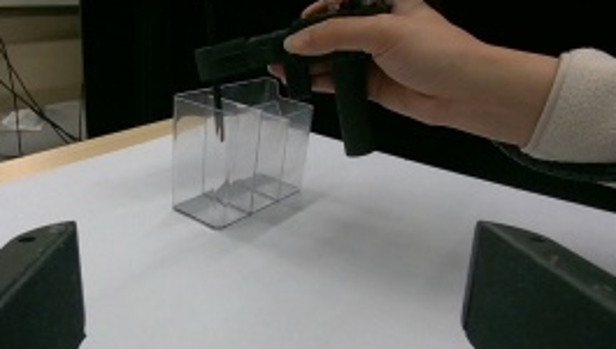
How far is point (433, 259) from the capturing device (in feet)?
1.393

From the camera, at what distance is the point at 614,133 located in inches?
13.05

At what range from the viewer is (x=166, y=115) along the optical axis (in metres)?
1.481

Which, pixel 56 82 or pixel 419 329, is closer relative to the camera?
pixel 419 329

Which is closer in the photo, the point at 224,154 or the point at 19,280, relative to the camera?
the point at 19,280

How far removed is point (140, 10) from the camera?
1351 mm

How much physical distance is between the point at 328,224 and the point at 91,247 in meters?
0.204

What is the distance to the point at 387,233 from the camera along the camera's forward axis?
45.6 cm

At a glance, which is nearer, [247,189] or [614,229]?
[247,189]

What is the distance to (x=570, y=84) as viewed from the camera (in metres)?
0.331

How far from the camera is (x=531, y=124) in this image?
1.137ft

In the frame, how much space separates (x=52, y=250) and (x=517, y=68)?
1.041 ft

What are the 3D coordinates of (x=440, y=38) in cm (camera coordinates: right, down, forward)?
(8.1, -8.4, 33.6)

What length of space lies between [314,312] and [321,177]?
0.239m

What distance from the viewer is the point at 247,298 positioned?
0.334m

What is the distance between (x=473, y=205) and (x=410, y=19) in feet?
0.844

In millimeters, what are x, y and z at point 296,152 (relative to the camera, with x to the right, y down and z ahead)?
(-12, -20, 472)
